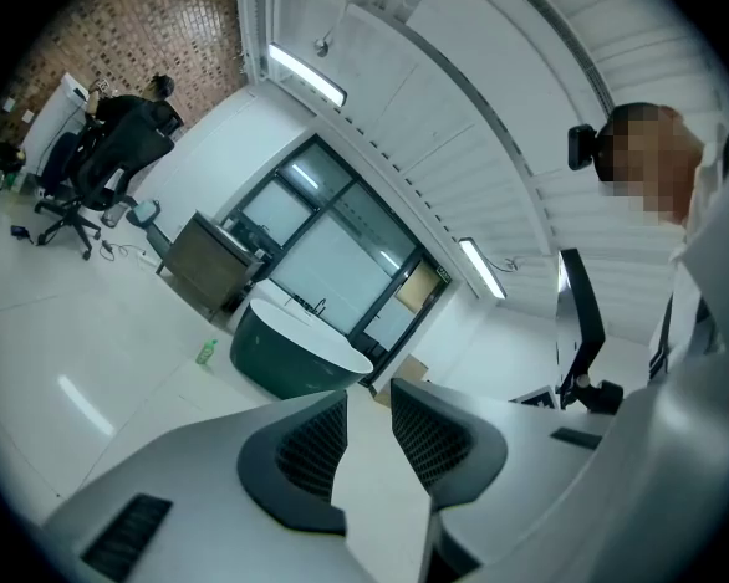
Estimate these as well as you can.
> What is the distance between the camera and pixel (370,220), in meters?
about 2.824 m
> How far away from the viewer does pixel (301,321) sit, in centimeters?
about 187.3 cm
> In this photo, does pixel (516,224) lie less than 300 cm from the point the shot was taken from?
yes
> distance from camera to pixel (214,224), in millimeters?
about 1479 mm
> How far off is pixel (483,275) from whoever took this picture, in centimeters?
about 224.6 cm
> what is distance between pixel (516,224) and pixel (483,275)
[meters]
about 0.781 m
